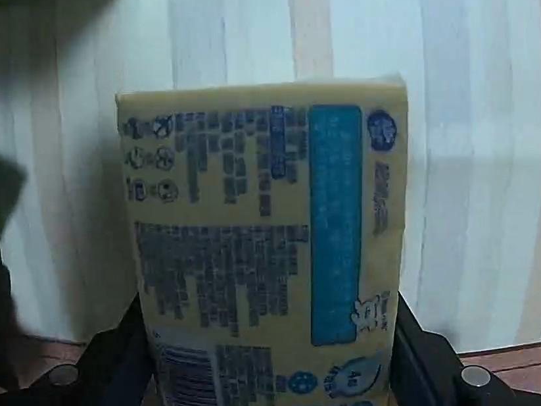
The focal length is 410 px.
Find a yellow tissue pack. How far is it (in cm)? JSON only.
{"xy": [265, 264], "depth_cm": 7.9}
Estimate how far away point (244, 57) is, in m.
0.11
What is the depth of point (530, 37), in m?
0.10
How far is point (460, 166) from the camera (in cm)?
10.9
